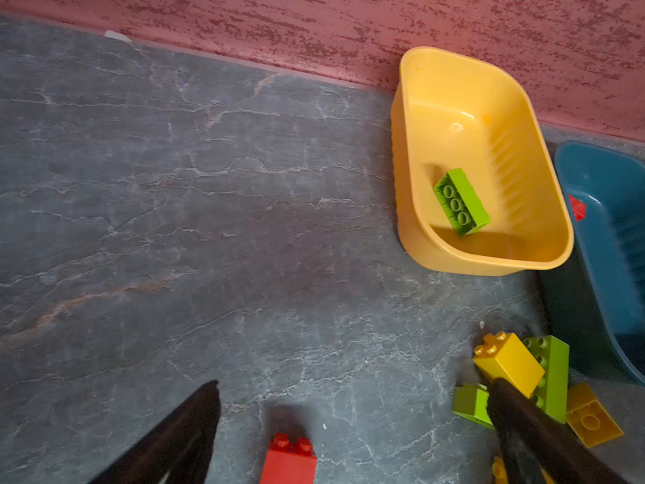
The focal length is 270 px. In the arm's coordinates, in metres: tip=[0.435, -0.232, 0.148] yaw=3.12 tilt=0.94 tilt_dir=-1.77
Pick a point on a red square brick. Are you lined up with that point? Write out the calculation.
Red square brick: at (288, 458)
Where the gripper would land, going straight down: (309, 389)
Error right in the image ≈ -0.013 m
Error up in the image ≈ -0.035 m
Image right, in the arm's axes = (cos(yaw), sin(yaw)) = (cos(3.12), sin(3.12)) = (-1.000, 0.022)
Image up, in the arm's axes = (-sin(yaw), cos(yaw)) = (-0.022, -1.000)
Move = error right × image right + error up × image up = -0.013 × (-1.000, 0.022) + (-0.035) × (-0.022, -1.000) = (0.014, 0.035) m
Goal = tip + move = (0.435, -0.232) + (0.014, 0.035) = (0.449, -0.197) m
Distance to move = √(0.014² + 0.035²) = 0.038 m
Lined up (within 0.02 m)? 0.038 ≥ 0.02, so no
